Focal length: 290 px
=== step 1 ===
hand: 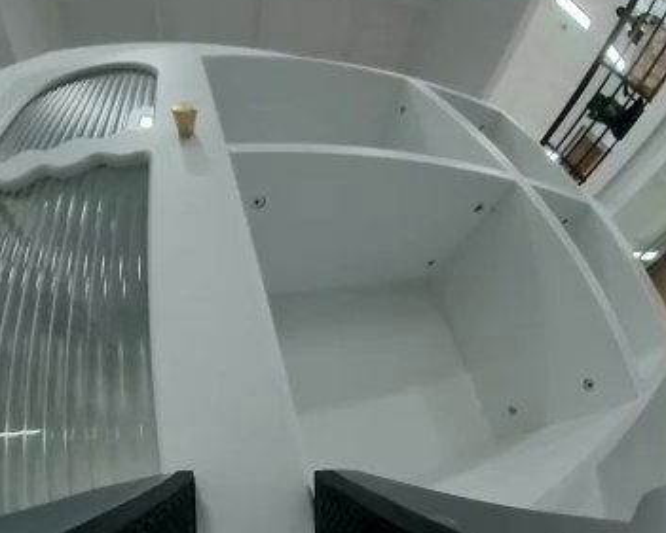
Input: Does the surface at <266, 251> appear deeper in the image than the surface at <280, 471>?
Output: Yes.
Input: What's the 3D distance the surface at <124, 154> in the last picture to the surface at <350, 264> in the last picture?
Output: 0.329 meters.
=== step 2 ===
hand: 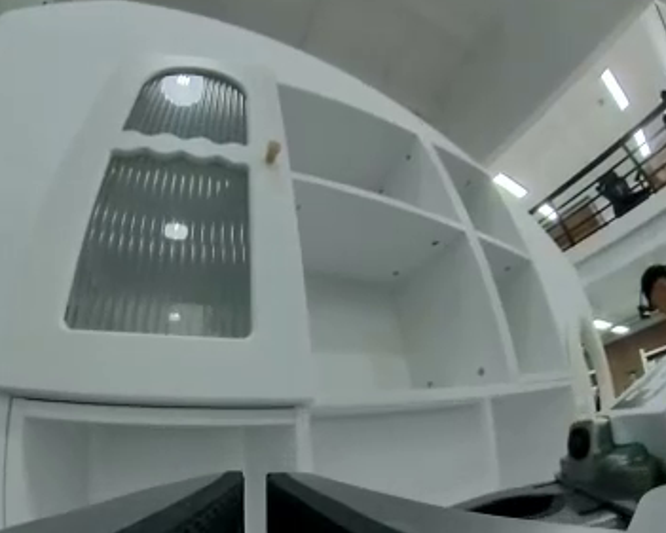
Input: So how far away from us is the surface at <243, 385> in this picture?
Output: 0.230 meters.
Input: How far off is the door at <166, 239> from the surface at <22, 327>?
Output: 0.169 meters.
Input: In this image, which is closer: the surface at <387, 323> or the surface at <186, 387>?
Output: The surface at <186, 387>.
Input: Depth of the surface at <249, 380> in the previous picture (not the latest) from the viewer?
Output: 0.102 meters.
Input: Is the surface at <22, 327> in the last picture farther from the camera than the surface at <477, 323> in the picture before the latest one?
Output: No.
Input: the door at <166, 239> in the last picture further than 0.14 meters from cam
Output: Yes.
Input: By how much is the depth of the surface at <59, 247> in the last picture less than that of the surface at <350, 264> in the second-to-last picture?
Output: 0.239 meters.
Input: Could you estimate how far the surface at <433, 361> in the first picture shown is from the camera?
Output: 0.464 meters.
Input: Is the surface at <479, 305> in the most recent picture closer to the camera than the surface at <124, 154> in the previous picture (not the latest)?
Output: No.
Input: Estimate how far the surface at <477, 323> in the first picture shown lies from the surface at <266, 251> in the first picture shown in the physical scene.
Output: 0.357 meters.
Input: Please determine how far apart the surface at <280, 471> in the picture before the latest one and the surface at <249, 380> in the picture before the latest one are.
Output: 0.038 meters.
